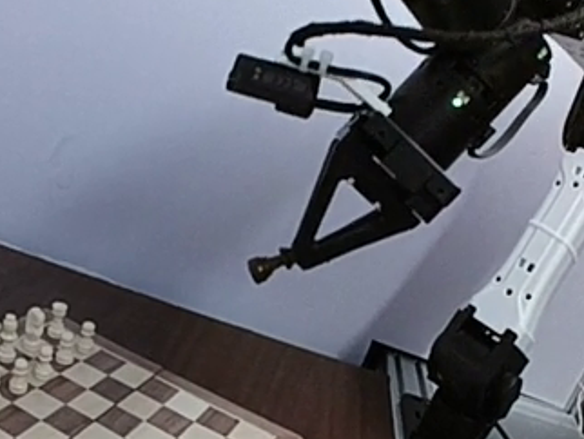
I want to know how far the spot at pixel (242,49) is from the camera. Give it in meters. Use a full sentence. Along the camera's viewing axis, the spot at pixel (242,49) is 0.715 meters out.
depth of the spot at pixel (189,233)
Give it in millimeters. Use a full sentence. The distance from the camera to the spot at pixel (189,233) is 769 millimeters.
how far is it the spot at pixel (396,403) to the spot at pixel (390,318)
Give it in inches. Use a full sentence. Taking depth into account, the spot at pixel (396,403) and the spot at pixel (390,318) are 5.6 inches apart.
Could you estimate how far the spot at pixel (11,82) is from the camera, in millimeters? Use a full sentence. From the viewpoint of this photo, the spot at pixel (11,82) is 748 millimeters away.
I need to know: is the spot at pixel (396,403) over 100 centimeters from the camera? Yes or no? No
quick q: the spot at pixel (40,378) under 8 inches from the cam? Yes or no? No
